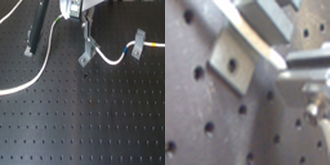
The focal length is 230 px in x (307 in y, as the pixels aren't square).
Looking at this photo, is the surface at (201, 152) or the surface at (302, 18) farther from where the picture was taken?
the surface at (302, 18)
Looking at this photo, is the surface at (309, 155) or the surface at (188, 111) farther from where the picture was taken?
the surface at (309, 155)
How far away from the viewer does the surface at (223, 58) sit? In metres, please.
around 0.133 m
Say the depth of the surface at (218, 117). In metres, please.
around 0.134 m
How far is the surface at (188, 157) from where the picture was taken? In metres, please.
around 0.122 m
How far apart, point to point, are the surface at (188, 157) and the surface at (218, 117)? In metres, please.
around 0.025 m
